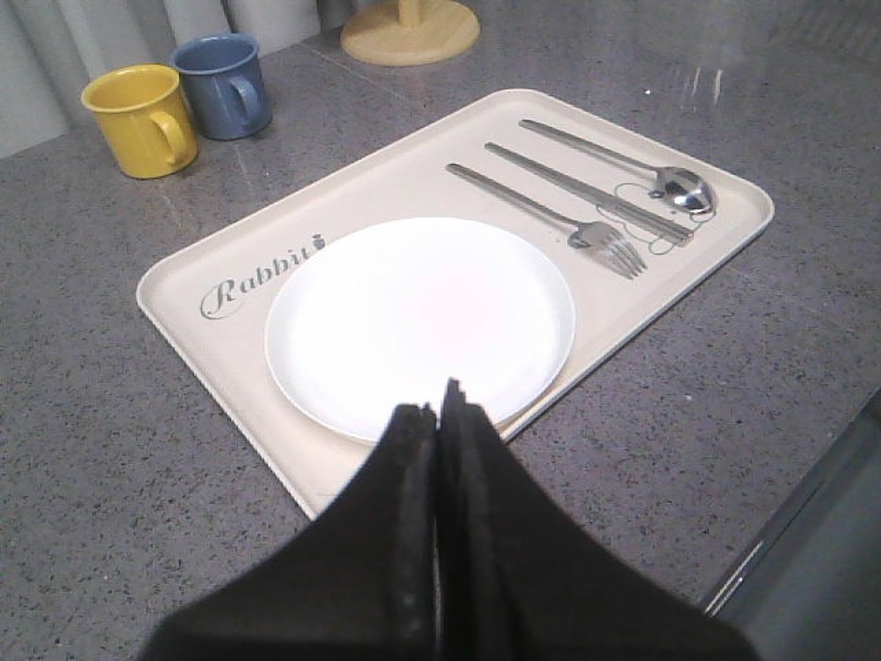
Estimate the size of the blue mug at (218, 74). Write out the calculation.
True size ≈ 9.0 cm
Opposite edges: (211, 36), (231, 138)
Apparent size = √((231 − 211)² + (138 − 36)²) = 104 px
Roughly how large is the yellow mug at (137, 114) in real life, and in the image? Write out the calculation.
True size ≈ 9.2 cm
Opposite edges: (124, 68), (155, 177)
Apparent size = √((155 − 124)² + (177 − 68)²) = 113 px
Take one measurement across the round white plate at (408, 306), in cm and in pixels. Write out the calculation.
True size ≈ 18.0 cm
Opposite edges: (266, 349), (571, 302)
Apparent size = √((571 − 266)² + (349 − 302)²) = 309 px
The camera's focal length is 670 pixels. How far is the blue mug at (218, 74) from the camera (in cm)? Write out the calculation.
Depth = focal length × true size ÷ apparent size = 670 × 9.0 ÷ 104 = 58.0 cm
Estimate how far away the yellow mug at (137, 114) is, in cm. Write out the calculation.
Depth = focal length × true size ÷ apparent size = 670 × 9.2 ÷ 113 = 54.5 cm
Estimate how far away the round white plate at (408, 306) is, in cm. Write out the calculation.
Depth = focal length × true size ÷ apparent size = 670 × 18.0 ÷ 309 = 39.0 cm
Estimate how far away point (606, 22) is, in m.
0.72
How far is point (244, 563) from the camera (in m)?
0.32
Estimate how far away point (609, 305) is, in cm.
42.3
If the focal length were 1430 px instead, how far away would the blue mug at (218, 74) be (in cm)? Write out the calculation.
Depth = focal length × true size ÷ apparent size = 1430 × 9.0 ÷ 104 = 123.8 cm
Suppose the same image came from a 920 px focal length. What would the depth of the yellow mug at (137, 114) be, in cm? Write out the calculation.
Depth = focal length × true size ÷ apparent size = 920 × 9.2 ÷ 113 = 74.9 cm
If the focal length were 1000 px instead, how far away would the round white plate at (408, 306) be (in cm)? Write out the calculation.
Depth = focal length × true size ÷ apparent size = 1000 × 18.0 ÷ 309 = 58.3 cm
